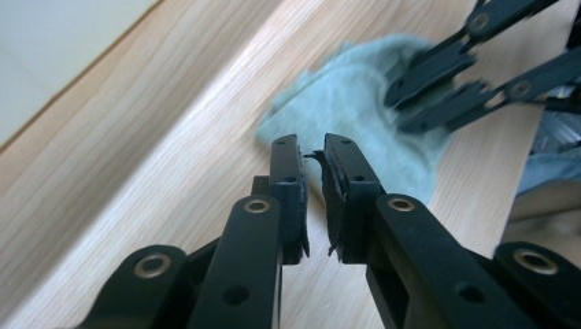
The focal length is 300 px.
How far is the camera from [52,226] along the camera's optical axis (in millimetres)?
111

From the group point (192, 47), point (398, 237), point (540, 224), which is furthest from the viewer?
point (540, 224)

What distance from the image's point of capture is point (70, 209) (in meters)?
0.114

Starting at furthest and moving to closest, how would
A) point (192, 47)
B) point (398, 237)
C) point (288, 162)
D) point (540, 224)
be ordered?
point (540, 224) → point (192, 47) → point (288, 162) → point (398, 237)

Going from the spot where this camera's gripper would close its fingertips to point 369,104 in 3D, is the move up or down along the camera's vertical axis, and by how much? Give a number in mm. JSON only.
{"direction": "up", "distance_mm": 32}

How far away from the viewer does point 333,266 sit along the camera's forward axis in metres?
0.137

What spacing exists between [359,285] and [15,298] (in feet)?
0.437

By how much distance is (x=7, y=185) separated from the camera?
0.110m

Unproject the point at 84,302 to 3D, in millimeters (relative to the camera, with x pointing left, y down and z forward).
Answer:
(76, 51, 109)

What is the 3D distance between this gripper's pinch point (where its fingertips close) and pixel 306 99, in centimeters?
4.0

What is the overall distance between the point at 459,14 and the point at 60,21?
0.227 metres

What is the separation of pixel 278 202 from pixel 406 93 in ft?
0.322

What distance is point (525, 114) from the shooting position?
19.3 cm

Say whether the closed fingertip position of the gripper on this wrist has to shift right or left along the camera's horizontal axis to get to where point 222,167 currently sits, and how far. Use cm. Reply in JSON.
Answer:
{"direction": "left", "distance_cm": 4.0}

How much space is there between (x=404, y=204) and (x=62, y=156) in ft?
0.419

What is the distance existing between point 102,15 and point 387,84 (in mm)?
139

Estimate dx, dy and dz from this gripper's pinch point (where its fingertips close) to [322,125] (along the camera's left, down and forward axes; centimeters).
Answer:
(-0.5, -2.0, 2.3)

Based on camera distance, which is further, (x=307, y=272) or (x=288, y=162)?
(x=307, y=272)

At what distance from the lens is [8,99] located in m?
0.098

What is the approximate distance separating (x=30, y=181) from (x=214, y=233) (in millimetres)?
72

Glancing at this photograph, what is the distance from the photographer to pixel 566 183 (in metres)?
0.265

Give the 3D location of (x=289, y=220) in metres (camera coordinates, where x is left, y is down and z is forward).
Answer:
(0.000, 0.014, 0.076)

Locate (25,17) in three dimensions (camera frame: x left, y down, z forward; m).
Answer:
(0.111, -0.062, 0.124)

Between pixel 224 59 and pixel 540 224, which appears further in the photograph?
pixel 540 224

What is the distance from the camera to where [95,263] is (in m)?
0.112

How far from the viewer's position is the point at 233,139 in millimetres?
138
